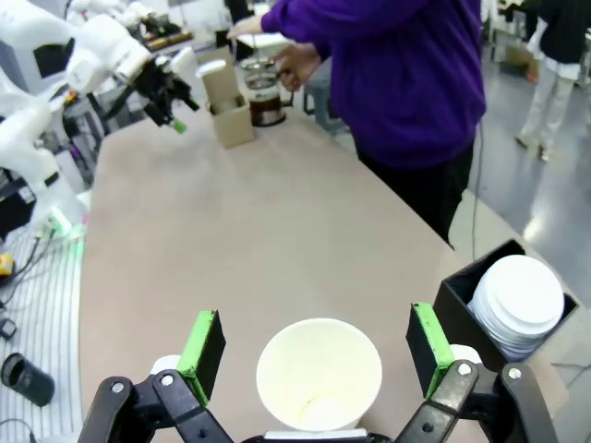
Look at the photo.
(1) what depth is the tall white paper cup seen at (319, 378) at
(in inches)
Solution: 12.6 in
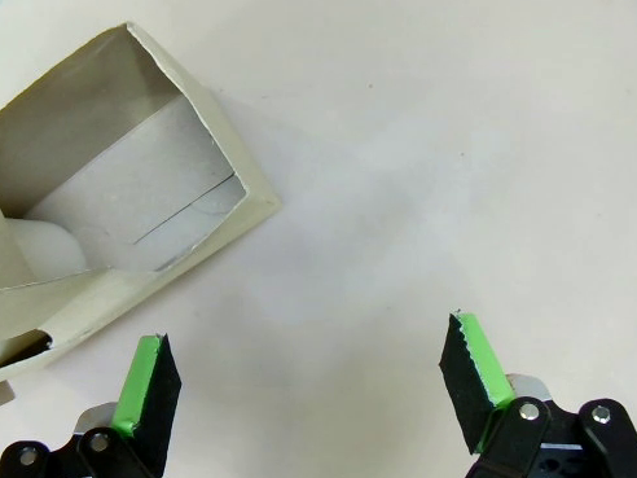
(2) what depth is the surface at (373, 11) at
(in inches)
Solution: 9.5 in
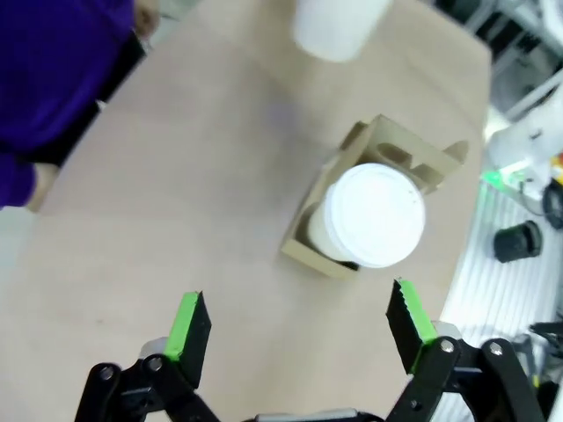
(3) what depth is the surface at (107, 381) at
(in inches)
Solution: 3.1 in
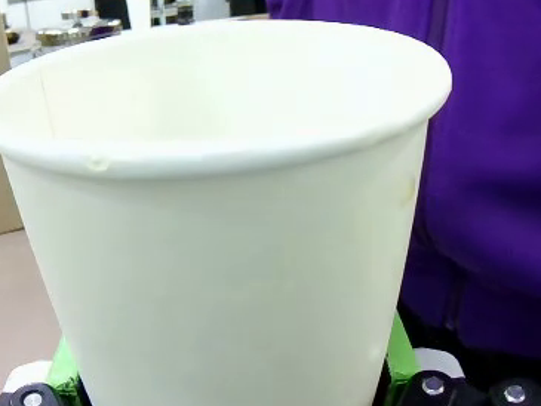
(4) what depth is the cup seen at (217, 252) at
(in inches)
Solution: 2.7 in
